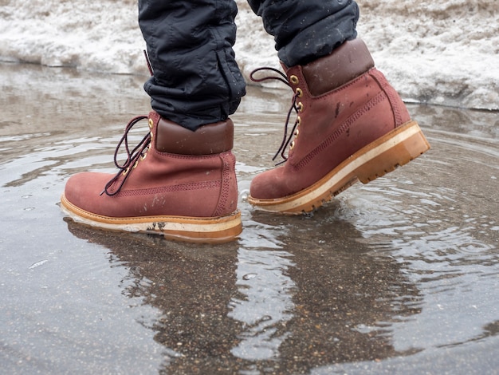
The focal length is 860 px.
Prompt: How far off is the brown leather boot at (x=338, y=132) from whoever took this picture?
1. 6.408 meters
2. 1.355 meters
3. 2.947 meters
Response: 2

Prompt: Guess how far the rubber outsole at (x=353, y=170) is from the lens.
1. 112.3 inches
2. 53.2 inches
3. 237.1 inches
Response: 2

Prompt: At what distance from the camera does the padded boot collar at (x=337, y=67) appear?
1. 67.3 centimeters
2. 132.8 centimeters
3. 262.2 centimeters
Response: 2

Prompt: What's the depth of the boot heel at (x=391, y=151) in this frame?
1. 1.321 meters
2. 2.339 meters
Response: 1

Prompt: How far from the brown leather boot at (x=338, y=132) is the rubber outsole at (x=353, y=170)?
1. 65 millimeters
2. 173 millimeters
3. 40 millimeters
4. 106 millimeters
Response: 1

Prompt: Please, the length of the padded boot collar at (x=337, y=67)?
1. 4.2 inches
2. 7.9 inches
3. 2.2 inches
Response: 1

